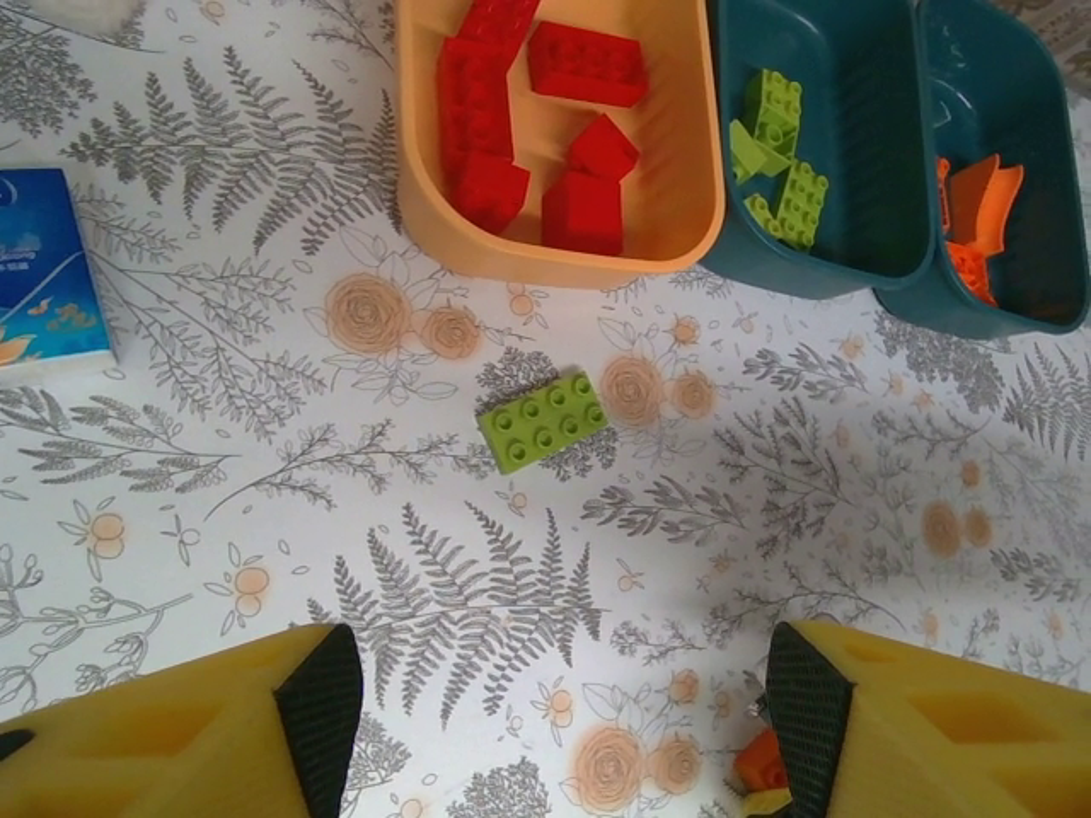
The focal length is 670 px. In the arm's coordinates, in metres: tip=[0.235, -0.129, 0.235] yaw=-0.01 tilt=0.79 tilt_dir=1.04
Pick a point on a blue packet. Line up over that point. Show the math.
Blue packet: pixel (43, 273)
Going straight down, the gripper lands at: (335, 588)
Offset right in the picture: about -0.114 m
Offset up in the picture: about 0.116 m
Picture right, in the arm's axes = (cos(yaw), sin(yaw)) = (cos(-0.01), sin(-0.01)) = (1.000, -0.010)
Picture up, in the arm's axes = (-sin(yaw), cos(yaw)) = (0.010, 1.000)
Move = offset right * picture right + offset up * picture up = -0.114 * (1.000, -0.010) + 0.116 * (0.010, 1.000) = (-0.113, 0.117) m
New position = tip + move = (0.235, -0.129) + (-0.113, 0.117) = (0.122, -0.012) m
Length of the move = sqrt((-0.113)^2 + 0.117^2) = 0.163 m
Lined up before moving (within 0.02 m)? 0.163 >= 0.02, so no
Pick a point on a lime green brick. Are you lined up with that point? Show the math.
Lime green brick: pixel (542, 420)
Going straight down, the gripper lands at: (335, 588)
Offset right in the picture: about 0.094 m
Offset up in the picture: about 0.080 m
Picture right, in the arm's axes = (cos(yaw), sin(yaw)) = (cos(-0.01), sin(-0.01)) = (1.000, -0.010)
Picture up, in the arm's axes = (-sin(yaw), cos(yaw)) = (0.010, 1.000)
Move = offset right * picture right + offset up * picture up = 0.094 * (1.000, -0.010) + 0.080 * (0.010, 1.000) = (0.095, 0.079) m
New position = tip + move = (0.235, -0.129) + (0.095, 0.079) = (0.330, -0.050) m
Length of the move = sqrt(0.095^2 + 0.079^2) = 0.124 m
Lined up (within 0.02 m)? 0.124 >= 0.02, so no
